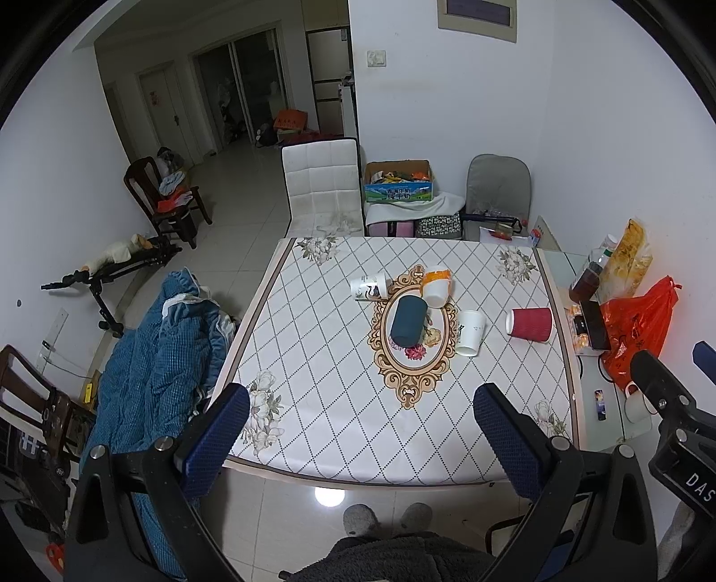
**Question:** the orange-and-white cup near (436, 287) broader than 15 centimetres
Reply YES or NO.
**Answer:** NO

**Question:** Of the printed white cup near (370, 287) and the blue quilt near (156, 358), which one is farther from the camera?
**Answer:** The blue quilt is further away.

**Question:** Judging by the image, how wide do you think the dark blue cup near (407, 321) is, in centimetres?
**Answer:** Just about 7 centimetres.

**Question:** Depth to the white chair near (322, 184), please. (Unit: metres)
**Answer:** Close to 1.35 metres.

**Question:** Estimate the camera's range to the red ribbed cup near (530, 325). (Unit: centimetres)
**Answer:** 56 centimetres.

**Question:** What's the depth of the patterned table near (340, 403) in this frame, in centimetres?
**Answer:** Maybe 55 centimetres.

